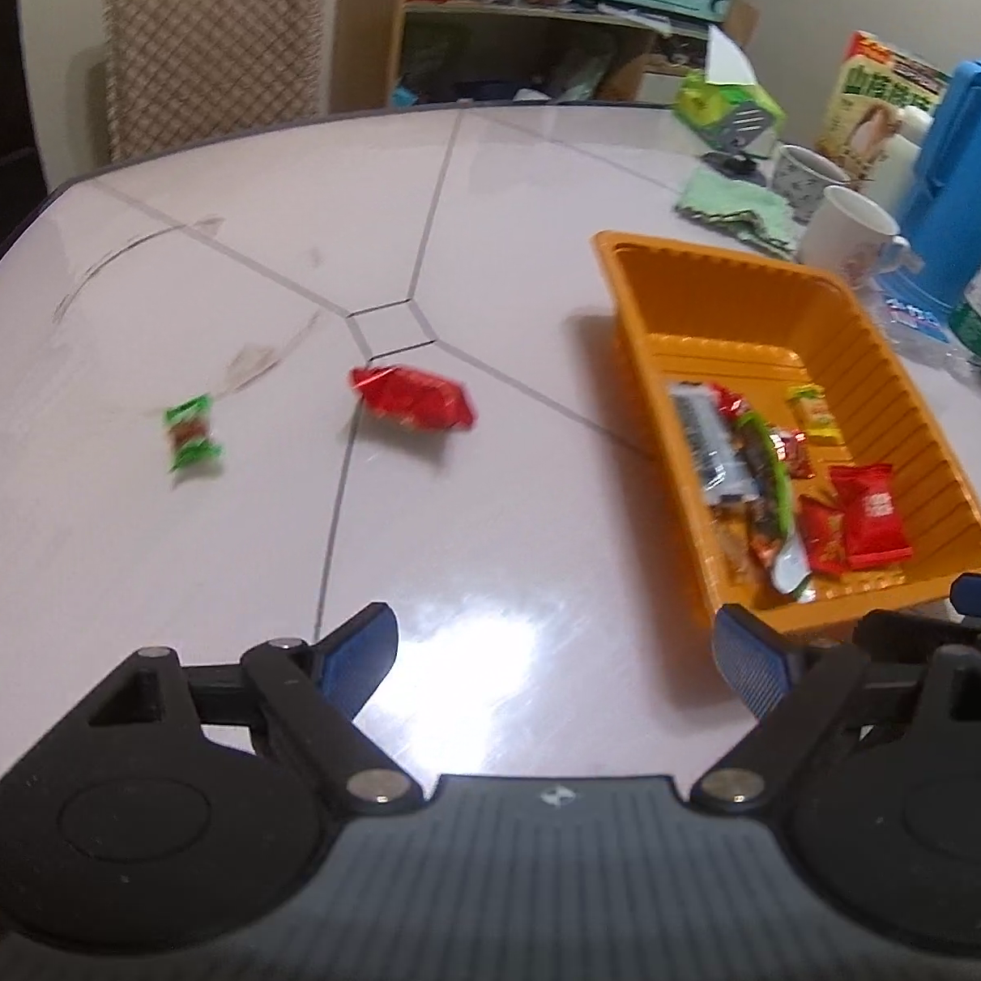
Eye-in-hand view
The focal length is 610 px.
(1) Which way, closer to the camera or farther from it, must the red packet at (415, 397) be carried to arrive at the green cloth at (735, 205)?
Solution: farther
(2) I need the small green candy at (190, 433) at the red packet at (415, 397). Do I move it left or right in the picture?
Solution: right
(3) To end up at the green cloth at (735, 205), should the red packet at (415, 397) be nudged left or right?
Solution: right
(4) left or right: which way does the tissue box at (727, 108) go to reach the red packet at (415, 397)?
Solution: left
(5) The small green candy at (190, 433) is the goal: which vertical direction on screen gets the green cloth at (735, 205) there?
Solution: down
